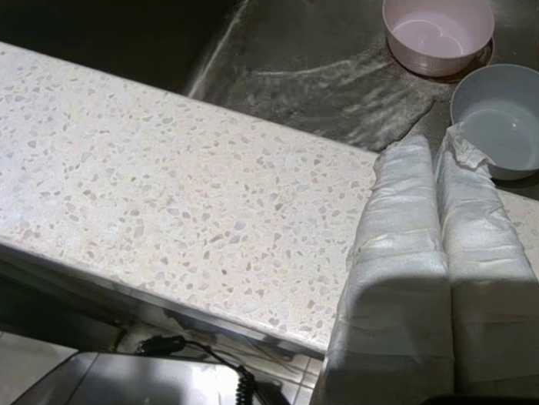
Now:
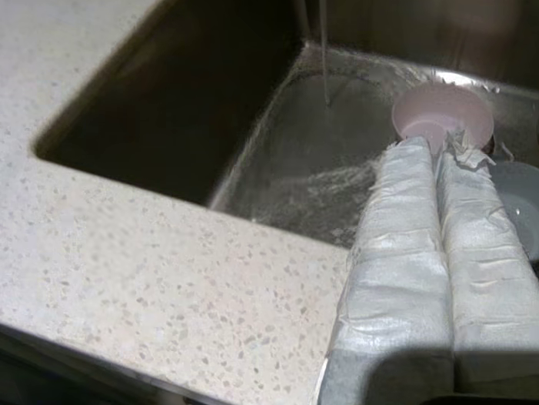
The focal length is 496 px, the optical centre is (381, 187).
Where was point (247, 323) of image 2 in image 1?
[214, 220]
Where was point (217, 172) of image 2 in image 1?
[186, 70]
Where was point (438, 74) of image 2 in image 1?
out of view
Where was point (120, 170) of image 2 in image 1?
[69, 56]
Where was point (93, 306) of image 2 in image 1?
[31, 199]
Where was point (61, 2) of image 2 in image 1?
out of view
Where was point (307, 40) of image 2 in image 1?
out of view
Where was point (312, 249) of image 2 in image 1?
[289, 139]
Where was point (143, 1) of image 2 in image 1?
out of view
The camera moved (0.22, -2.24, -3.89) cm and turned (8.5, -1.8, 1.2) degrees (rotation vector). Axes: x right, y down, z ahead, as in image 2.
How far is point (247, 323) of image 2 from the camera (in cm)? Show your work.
In image 1: (214, 220)
Lens distortion: small
With the camera's turn undone = (214, 220) rotated by (-8.5, 1.8, -1.2) degrees = (229, 298)
Parallax in y = 298 − 323 = -25 px
Pixels from centre = 298 − 187 = 111 px
Depth = (focal length × move down − pixels from centre × move ahead) / parallax = (496 × (-2.24) − 111 × (-3.89)) / (-25) = (-1111.04 − (-431.79)) / (-25) = -679.25 / (-25) = 27.2 cm
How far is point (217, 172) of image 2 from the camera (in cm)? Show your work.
In image 1: (186, 70)
Lens distortion: small
With the camera's turn undone = (186, 70) rotated by (-8.5, 1.8, -1.2) degrees = (206, 150)
Parallax in y = 150 − 172 = -22 px
Pixels from centre = 150 − 187 = -37 px
Depth = (focal length × move down − pixels from centre × move ahead) / parallax = (496 × (-2.24) − (-37) × (-3.89)) / (-22) = (-1111.04 − 143.93) / (-22) = -1254.97 / (-22) = 57.0 cm
